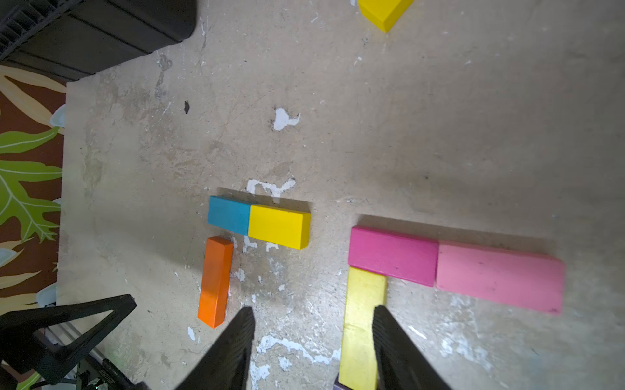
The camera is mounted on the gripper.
**Question:** How much approach distance remains between the fingertips and the grey-blue block at [229, 212]? Answer in cm.
**Answer:** Roughly 13.5 centimeters

**Question:** Sideways move to line up with the short yellow block at [374, 12], please. Answer in cm.
**Answer:** Right: 4.6 centimeters

**Question:** Is the fingertip distance to the orange block at [218, 257] shorter than 40 centimeters?
**Answer:** Yep

**Question:** does the gripper's pointing line pass within 4.8 centimeters of the grey-blue block at [229, 212]
**Answer:** Nope

